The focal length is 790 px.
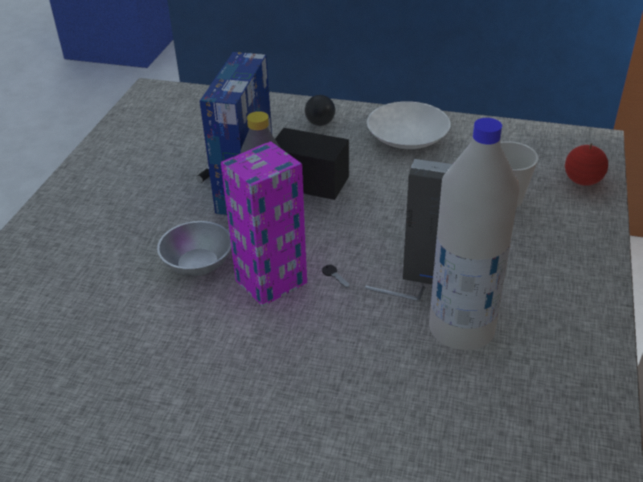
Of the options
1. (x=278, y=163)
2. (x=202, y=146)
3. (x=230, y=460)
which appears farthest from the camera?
(x=202, y=146)

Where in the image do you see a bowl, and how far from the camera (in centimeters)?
(408, 124), 144.1 centimeters

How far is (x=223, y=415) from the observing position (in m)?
0.947

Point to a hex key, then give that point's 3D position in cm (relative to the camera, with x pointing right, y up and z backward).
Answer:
(398, 294), at (10.7, -7.4, -109.6)

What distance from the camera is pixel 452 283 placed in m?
0.956

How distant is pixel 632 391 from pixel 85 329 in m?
0.709

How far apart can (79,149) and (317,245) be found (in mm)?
513

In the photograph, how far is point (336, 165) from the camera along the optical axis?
1.241 meters

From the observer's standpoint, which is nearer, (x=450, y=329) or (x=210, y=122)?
(x=450, y=329)

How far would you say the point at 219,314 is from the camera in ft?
3.543

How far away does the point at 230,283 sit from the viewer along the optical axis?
1.127 metres

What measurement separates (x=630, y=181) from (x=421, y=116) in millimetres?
1130

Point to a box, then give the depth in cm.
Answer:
(317, 161), 123.8 cm

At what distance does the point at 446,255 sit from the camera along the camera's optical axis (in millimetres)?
940

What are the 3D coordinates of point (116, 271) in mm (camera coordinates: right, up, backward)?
(-301, -44, -1154)

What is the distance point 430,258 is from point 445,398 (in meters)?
0.210

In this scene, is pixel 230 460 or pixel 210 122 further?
pixel 210 122

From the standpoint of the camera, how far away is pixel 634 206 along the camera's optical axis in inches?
92.86

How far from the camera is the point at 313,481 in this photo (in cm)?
87.4

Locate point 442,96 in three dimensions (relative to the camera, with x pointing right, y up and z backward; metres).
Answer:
(0.260, 0.310, -1.692)
